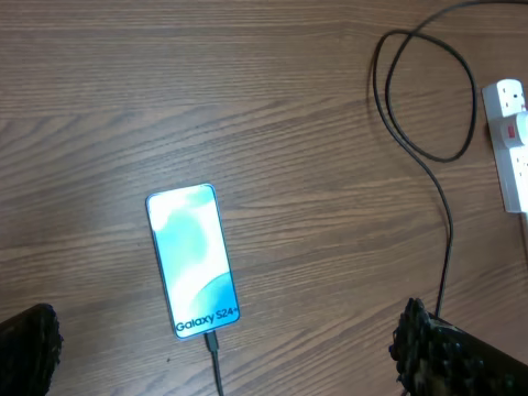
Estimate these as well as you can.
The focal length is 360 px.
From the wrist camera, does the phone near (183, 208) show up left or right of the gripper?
left
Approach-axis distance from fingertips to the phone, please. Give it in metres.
approx. 0.274 m
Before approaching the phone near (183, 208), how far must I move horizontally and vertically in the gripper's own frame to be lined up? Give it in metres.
left by 0.055 m; down by 0.108 m
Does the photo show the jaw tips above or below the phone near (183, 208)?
below
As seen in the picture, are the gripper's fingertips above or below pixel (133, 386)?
above
